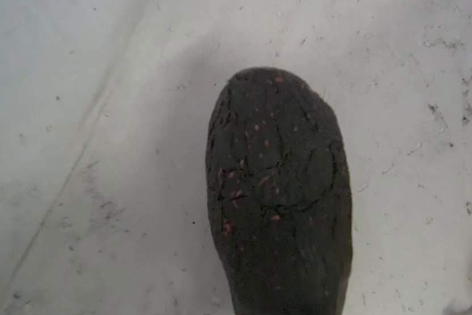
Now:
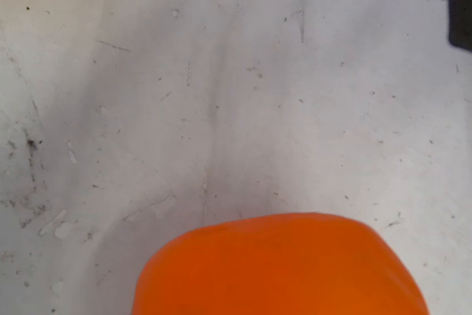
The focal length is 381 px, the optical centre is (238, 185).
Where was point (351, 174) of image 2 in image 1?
out of view
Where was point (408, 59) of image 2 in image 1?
out of view
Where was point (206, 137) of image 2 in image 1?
out of view
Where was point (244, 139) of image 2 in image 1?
out of view
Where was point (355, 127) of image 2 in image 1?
out of view
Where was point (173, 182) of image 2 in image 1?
out of view
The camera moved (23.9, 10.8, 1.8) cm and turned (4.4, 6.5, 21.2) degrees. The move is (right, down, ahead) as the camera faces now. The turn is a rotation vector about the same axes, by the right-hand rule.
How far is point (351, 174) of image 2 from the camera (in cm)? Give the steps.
Match in image 1: out of view, so can't triangulate
Depth by eye ≈ 15.6 cm
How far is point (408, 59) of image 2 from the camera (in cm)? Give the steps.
Match in image 1: out of view, so can't triangulate
Depth by eye ≈ 17.8 cm
